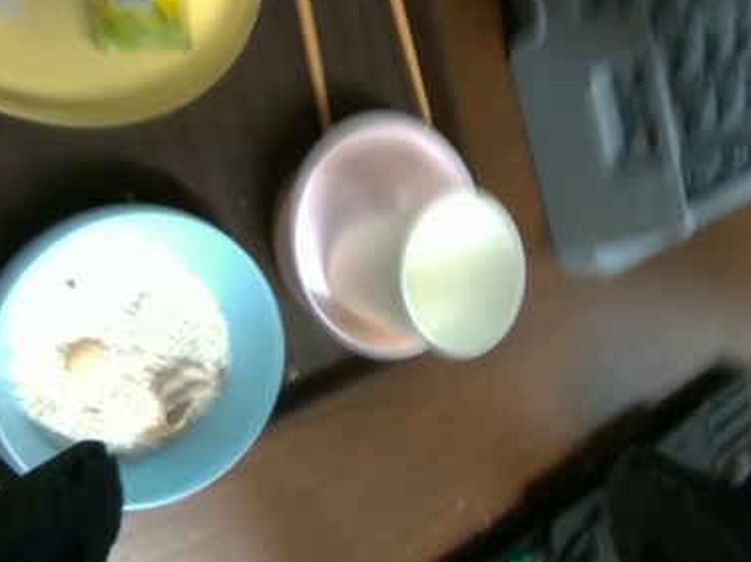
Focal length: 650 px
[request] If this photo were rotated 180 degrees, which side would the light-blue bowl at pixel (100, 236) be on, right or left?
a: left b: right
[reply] b
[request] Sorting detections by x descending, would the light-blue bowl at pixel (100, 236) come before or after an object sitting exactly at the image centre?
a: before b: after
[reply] b
